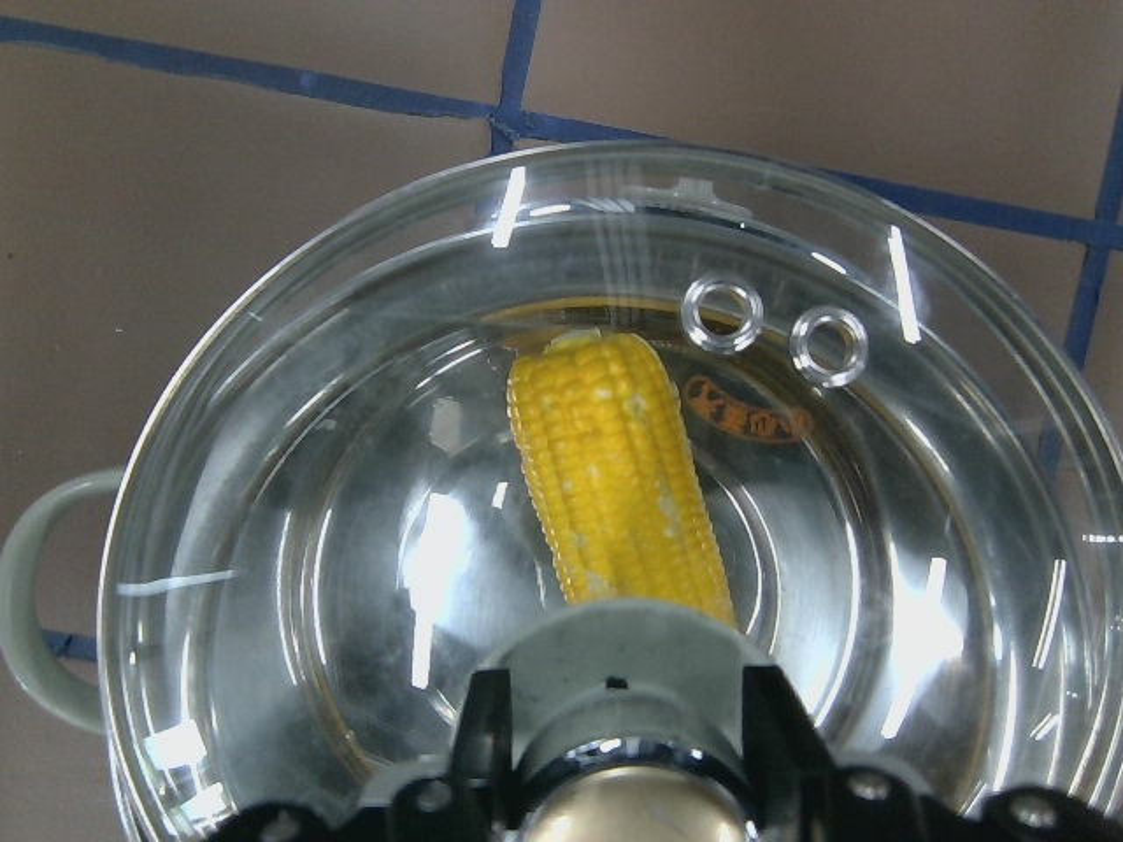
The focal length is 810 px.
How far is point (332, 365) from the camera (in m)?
0.200
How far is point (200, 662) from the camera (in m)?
0.199
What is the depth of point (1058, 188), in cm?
31.7
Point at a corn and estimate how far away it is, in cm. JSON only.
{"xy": [599, 428], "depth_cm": 22.6}
